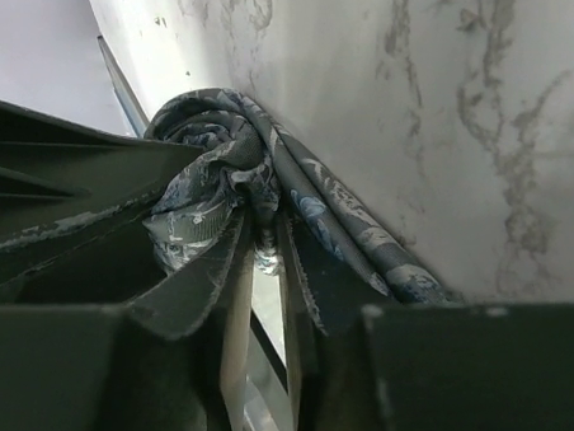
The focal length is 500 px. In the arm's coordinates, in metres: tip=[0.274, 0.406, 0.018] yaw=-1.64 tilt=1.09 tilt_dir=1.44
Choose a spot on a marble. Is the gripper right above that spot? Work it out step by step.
Marble: pixel (450, 12)
Spot straight below the gripper: (292, 203)
Error right in the picture ≈ 0.040 m
Error up in the picture ≈ 0.089 m
Picture right, in the arm's axes = (cos(yaw), sin(yaw)) = (cos(-1.64), sin(-1.64)) = (-0.069, -0.998)
Picture up, in the arm's axes = (-sin(yaw), cos(yaw)) = (0.998, -0.069)
Move = error right · picture right + error up · picture up = 0.040 · (-0.069, -0.998) + 0.089 · (0.998, -0.069) = (0.086, -0.046) m
Target = tip + move = (0.274, 0.406) + (0.086, -0.046) = (0.360, 0.360) m
Length of the move = √(0.086² + (-0.046)²) = 0.098 m
Lined up (within 0.02 m)? 0.098 ≥ 0.02, so no
